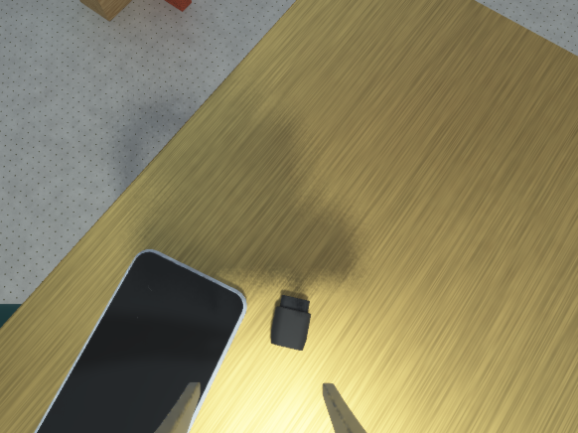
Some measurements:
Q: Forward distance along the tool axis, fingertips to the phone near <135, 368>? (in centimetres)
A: Around 6 cm forward.
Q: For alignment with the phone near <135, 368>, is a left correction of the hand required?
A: Yes.
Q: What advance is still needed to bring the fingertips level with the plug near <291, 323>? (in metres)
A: Something like 0.06 m.
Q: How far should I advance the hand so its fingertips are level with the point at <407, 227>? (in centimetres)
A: Looks like 9 cm.
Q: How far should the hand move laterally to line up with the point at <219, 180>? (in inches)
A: 1 in to the left, more or less.
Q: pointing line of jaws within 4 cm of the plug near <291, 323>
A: Yes.
